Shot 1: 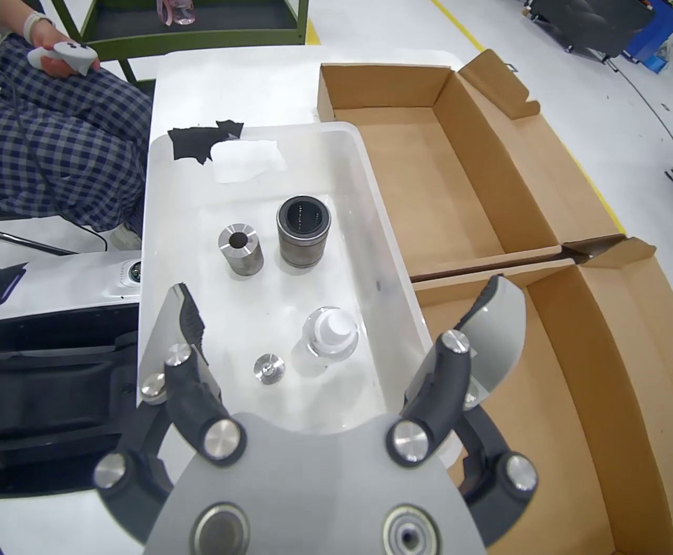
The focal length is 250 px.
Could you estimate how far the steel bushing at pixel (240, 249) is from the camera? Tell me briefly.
9.5 inches or so.
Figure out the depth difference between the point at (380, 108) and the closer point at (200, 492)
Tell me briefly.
Just about 14.2 inches.
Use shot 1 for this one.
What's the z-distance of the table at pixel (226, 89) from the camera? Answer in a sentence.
It's 15.7 inches away.
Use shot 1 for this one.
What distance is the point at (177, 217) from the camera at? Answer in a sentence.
It's about 11.8 inches away.
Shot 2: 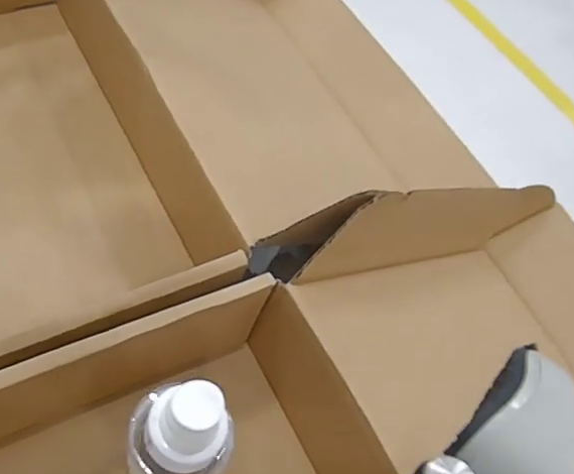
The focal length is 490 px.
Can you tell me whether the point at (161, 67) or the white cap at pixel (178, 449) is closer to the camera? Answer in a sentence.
It looks like the white cap at pixel (178, 449) is nearer.
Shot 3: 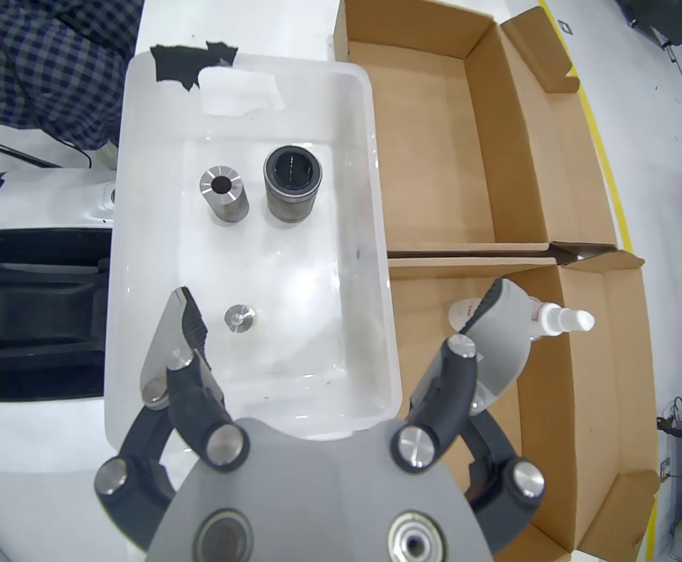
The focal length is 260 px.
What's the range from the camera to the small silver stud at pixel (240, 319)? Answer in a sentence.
Its depth is about 8.9 inches.
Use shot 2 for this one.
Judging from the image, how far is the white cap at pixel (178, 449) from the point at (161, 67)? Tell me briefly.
Somewhere around 9.7 inches.
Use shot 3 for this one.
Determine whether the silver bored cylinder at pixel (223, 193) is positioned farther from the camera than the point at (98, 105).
no
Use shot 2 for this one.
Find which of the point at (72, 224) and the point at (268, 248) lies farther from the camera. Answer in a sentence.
That would be the point at (72, 224).
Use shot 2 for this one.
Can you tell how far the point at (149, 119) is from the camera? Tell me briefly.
About 12.3 inches from the camera.
